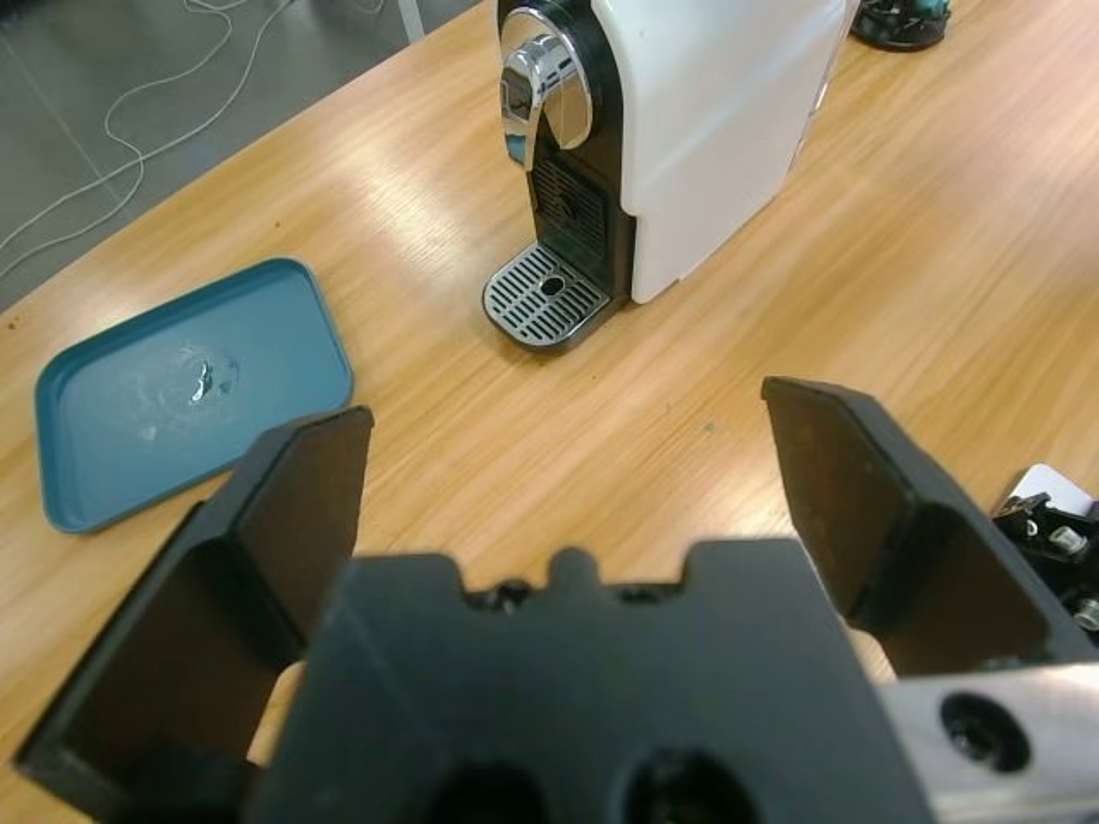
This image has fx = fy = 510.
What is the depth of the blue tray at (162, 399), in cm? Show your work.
Actual size ≈ 24.4 cm
Edge pixels: (39, 458), (331, 324)
Apparent size = √((331 − 39)² + (458 − 324)²) = 321 px
Distance = focal length × actual size ÷ apparent size = 510 × 24.4 ÷ 321 = 38.8 cm
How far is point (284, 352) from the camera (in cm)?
41.2
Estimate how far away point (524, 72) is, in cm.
24.4
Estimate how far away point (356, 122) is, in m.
0.509
